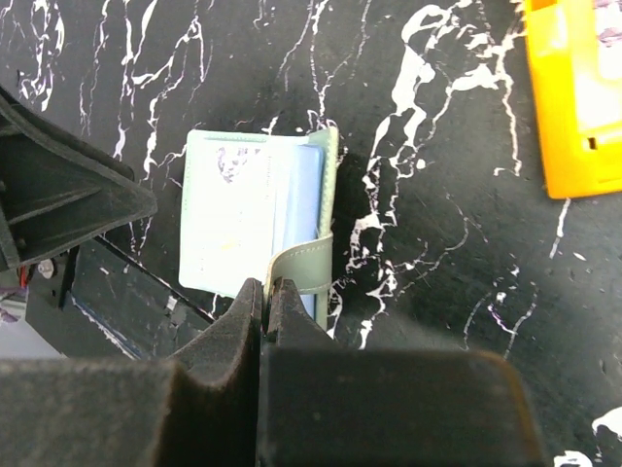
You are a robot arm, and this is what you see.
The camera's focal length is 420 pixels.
**please estimate depth for point (225, 369)
(in centimeters) A rough figure will do. Digits only.**
7

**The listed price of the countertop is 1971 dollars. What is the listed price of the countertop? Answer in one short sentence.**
The listed price is 1971 dollars.

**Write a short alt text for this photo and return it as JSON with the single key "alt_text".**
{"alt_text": "Black gripper holding the strap of a small pale green case on a black and white marbled surface"}

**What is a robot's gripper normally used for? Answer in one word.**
Grasping

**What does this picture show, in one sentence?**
A black gripper is closed on the strap of a small pale green case lying on a black surface with white marble-like veins, with part of a yellow-orange object at the upper right.

**depth from camera for point (562, 291)
(in centimeters) A rough figure will do. Digits only.**
19

**Which has the lower depth value, point (408, 284) or the point seen at (220, 219)?**
point (408, 284)

